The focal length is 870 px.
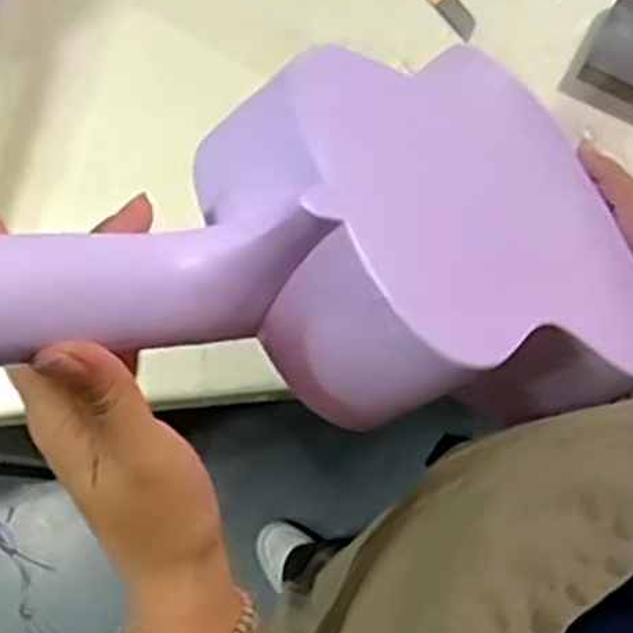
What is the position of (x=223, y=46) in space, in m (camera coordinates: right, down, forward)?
(-0.070, -0.202, 0.643)

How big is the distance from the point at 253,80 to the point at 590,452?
429 mm

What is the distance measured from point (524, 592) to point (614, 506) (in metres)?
0.040

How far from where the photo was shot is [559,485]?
0.293 meters

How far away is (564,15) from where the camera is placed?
0.631 metres

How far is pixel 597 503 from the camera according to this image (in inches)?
10.71

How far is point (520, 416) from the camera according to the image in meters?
0.440

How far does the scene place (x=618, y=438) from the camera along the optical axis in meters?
0.306

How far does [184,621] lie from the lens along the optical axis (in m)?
0.302

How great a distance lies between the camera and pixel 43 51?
25.29 inches

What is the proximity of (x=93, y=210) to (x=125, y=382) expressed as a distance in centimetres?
36.6

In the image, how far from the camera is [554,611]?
0.779ft

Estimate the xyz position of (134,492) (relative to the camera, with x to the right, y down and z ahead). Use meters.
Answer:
(-0.059, 0.057, 0.284)

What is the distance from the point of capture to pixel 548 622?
0.236 meters

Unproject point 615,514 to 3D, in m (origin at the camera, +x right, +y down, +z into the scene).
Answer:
(0.091, 0.060, 0.264)

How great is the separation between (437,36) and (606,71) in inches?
4.91

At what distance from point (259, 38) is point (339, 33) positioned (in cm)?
6.0

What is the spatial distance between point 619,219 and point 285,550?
0.824 metres
